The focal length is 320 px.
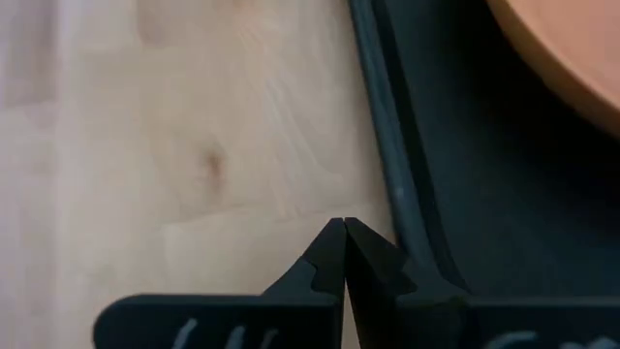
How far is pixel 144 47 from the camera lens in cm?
16.0

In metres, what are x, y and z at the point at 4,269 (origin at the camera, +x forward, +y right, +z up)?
(0.130, -0.129, -0.039)

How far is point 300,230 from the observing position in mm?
128

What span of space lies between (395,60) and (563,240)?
0.330 ft

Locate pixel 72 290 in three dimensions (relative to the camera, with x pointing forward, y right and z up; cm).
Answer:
(12.6, -9.8, -4.6)

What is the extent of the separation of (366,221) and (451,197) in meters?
0.035

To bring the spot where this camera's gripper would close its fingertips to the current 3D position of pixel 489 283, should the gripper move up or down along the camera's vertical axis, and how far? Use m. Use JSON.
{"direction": "down", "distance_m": 0.021}

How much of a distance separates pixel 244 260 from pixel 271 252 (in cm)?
1.1

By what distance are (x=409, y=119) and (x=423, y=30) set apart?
4.9 centimetres

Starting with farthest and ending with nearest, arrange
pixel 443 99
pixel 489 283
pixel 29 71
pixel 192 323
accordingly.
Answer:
pixel 29 71, pixel 443 99, pixel 489 283, pixel 192 323

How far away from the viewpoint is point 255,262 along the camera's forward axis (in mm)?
125

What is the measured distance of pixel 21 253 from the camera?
13.2 cm

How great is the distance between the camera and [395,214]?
0.124 metres

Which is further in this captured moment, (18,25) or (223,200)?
(18,25)

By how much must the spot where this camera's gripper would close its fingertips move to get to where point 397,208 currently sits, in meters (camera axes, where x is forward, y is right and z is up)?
(0.014, 0.023, 0.006)

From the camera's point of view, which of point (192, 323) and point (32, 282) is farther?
point (32, 282)

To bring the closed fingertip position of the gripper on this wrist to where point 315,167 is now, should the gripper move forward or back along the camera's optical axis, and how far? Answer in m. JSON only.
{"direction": "forward", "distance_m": 0.026}

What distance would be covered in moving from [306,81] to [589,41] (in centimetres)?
12.7

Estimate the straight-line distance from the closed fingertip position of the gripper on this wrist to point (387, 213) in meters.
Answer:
0.026

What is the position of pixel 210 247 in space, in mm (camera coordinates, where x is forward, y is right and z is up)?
(128, -42, -29)

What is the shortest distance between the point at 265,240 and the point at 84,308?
0.251 ft

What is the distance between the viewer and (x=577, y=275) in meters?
0.116

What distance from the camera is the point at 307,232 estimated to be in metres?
0.127

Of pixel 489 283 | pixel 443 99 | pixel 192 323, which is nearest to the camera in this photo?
pixel 192 323

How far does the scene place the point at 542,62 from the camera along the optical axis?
10.8 cm

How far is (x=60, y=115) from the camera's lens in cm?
15.1

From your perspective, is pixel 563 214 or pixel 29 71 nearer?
pixel 563 214
